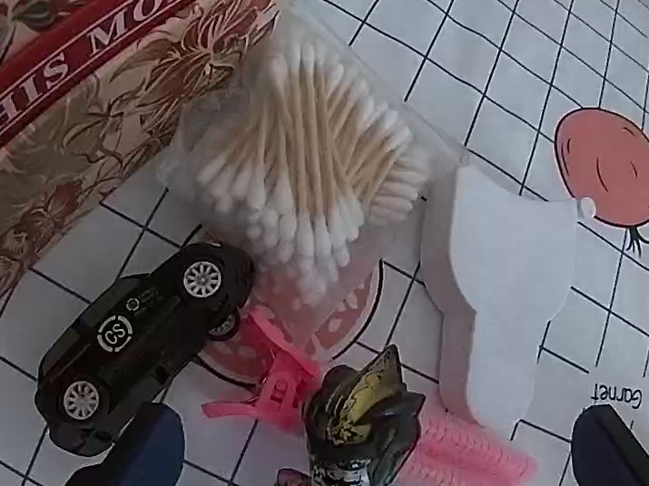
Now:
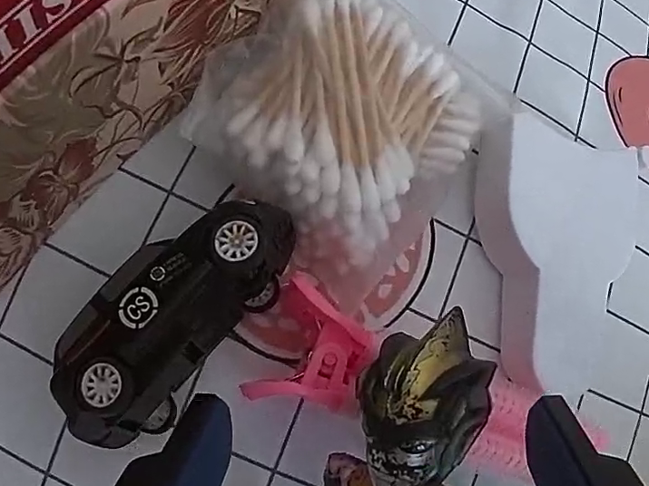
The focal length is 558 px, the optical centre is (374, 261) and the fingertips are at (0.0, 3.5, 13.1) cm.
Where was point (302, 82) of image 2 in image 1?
[266, 135]
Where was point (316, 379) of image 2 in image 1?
[269, 403]
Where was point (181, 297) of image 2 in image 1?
[153, 327]
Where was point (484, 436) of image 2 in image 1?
[416, 458]
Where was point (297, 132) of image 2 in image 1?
[259, 183]
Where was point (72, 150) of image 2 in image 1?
[61, 190]
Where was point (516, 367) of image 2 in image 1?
[452, 398]
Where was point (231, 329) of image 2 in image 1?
[195, 355]
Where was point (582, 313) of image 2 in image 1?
[517, 350]
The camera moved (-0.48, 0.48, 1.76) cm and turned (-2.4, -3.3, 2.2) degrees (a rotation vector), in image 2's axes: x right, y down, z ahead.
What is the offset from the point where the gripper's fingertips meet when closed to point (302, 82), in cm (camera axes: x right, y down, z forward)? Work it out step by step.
Match in image 1: (266, 135)
Lens distortion: too large to triangulate
Depth by eye: about 13.7 cm
Right of the camera: about -1.8 cm
Down from the camera: about -4.6 cm
Offset = (right, down, depth) - fingertips = (-1.8, -4.6, 13.7) - (0.0, 3.5, 13.1) = (-1.8, -8.1, 0.6) cm
Would the fingertips close on that exact spot? no
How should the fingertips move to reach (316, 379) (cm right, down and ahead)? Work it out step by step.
Match in image 1: (269, 403)
Lens distortion: small
Without the rotation = (269, 403) rotated by (2.4, 3.3, -2.2) degrees = (308, 380)
Parallax in x = 308 - 316 = -8 px, too small to triangulate
Depth by eye: about 13.2 cm
Right of the camera = (x - centre x) * depth / focal length = (316 - 374) * 13.2 / 558 = -1.4 cm
Down from the camera = (y - centre y) * depth / focal length = (379 - 261) * 13.2 / 558 = 2.8 cm
Offset = (right, down, depth) - fingertips = (-1.4, 2.8, 13.2) - (0.0, 3.5, 13.1) = (-1.4, -0.7, 0.1) cm
Would the fingertips close on that exact spot? yes
